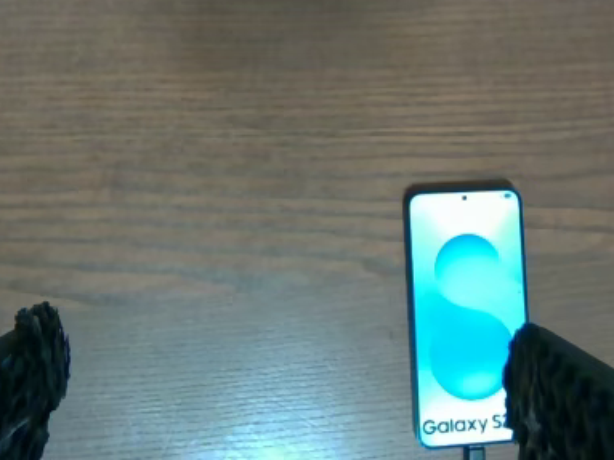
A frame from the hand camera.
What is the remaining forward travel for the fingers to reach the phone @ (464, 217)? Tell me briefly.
Estimated 0.209 meters.
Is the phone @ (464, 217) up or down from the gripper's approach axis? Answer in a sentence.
The gripper should go down.
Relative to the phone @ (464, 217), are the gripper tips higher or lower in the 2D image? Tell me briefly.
In the 2D image, the gripper tips appear lower than the phone @ (464, 217).
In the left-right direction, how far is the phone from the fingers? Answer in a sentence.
My estimate is 0.111 meters to the right.
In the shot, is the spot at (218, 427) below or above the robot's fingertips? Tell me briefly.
The spot at (218, 427) appears below the robot's fingertips in the shot.
